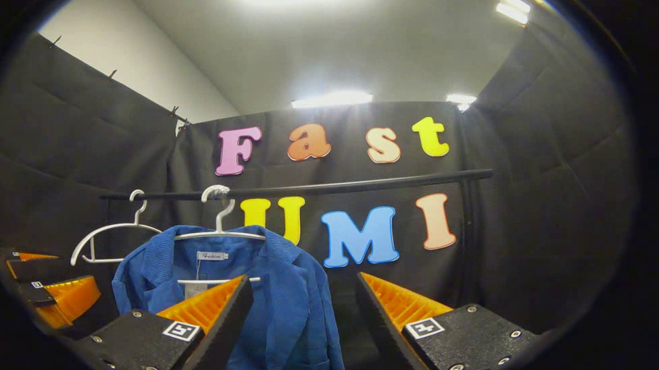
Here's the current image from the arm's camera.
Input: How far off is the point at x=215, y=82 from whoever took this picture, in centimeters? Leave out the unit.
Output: 222.7
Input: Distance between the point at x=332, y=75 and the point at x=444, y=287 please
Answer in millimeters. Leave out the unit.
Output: 2654
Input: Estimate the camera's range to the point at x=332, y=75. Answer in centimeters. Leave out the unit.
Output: 237.9
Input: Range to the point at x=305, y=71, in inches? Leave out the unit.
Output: 89.3
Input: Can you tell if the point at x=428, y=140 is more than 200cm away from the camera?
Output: no
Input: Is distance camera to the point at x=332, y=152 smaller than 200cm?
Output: yes
